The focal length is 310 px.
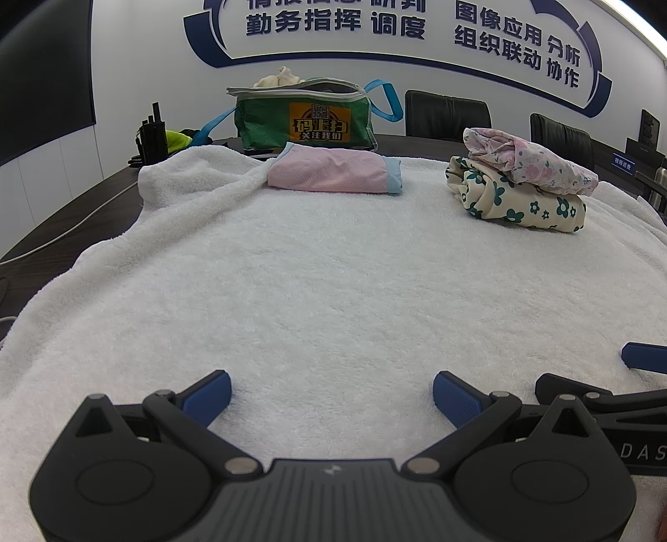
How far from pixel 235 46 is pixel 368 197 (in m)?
2.436

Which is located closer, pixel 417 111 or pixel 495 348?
pixel 495 348

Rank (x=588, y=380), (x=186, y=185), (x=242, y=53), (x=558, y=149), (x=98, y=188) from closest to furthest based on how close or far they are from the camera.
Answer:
(x=588, y=380)
(x=186, y=185)
(x=98, y=188)
(x=558, y=149)
(x=242, y=53)

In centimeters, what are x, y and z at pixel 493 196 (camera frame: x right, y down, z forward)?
(17.5, -11.5, 29.2)

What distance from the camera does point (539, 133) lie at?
3.851 feet

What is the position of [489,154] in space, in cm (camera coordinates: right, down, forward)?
(17.9, -17.0, 29.5)

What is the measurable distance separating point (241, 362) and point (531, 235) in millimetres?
334

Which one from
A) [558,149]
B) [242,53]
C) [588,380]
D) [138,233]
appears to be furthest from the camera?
[242,53]

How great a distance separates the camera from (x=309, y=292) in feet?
0.701

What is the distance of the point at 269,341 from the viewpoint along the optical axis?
17.6cm

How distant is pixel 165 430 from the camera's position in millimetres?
71

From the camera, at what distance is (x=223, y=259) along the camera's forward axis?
0.248 m

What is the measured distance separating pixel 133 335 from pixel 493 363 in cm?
22.8

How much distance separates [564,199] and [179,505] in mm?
438

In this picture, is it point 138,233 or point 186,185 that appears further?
point 186,185

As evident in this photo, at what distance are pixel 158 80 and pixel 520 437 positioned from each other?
9.392ft

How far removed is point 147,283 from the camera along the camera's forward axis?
22.1 cm

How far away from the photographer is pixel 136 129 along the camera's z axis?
1.829 m

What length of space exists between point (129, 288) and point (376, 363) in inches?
7.98

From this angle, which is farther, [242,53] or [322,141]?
[242,53]

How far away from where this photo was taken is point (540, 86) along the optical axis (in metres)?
1.790

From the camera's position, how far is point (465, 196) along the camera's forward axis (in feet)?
1.057

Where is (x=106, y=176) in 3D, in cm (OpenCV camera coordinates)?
(-176.5, -97.8, 178.7)
